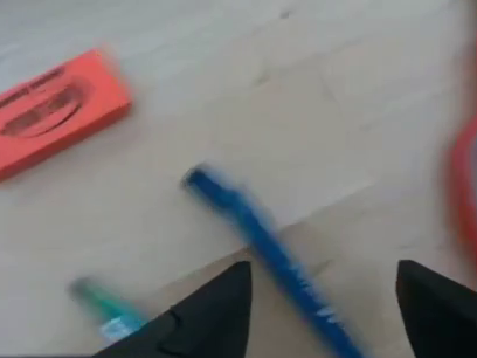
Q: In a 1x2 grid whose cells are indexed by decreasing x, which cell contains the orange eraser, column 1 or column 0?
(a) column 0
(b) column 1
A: (b)
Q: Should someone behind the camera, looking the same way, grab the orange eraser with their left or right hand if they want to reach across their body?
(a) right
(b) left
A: (a)
